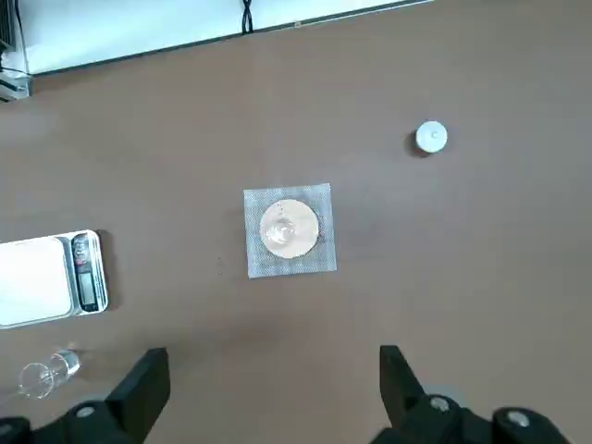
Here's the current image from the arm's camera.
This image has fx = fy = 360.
Operator: Along the viewing direction, how far away is pixel x=29, y=404, in inches?
Robot: roughly 25.8 inches
Operator: Pixel x=303, y=271 vs pixel x=285, y=397: is the first one nearer the camera? (Y/N)
Robot: Y
Operator: Estimate depth: pixel x=557, y=388. (Unit: inches)
Robot: roughly 24.1 inches
Operator: Along the viewing direction, how far away is pixel x=342, y=308, in inches?
Robot: roughly 24.8 inches
Operator: Range to pixel x=248, y=141, in inches?
Robot: roughly 25.3 inches
Operator: Estimate the camera's range to pixel x=496, y=264. (Unit: inches)
Robot: roughly 24.4 inches
